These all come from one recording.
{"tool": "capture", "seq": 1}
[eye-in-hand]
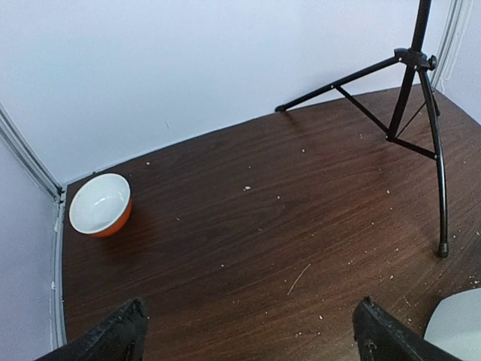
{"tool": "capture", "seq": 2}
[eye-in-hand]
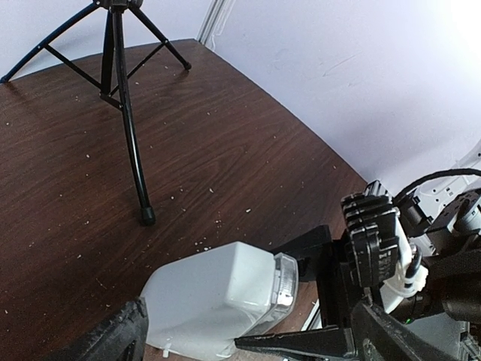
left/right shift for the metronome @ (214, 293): left by 0.021m
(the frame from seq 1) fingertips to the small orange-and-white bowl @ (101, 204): 0.394m
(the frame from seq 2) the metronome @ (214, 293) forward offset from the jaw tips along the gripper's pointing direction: 0.035m
